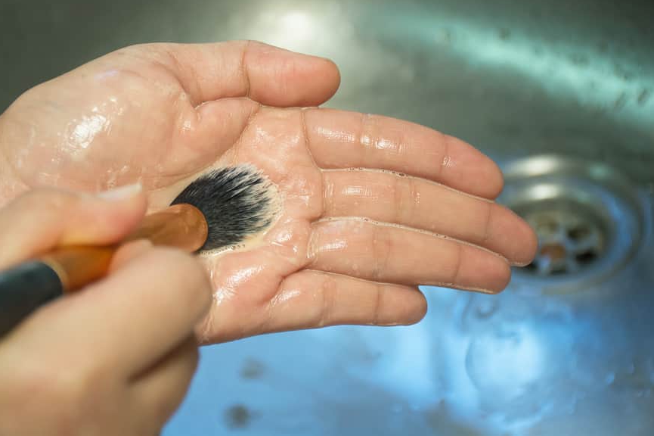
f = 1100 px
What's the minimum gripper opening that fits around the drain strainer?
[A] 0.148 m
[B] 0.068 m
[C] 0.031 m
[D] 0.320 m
[B]
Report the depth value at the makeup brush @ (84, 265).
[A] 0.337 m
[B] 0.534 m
[A]
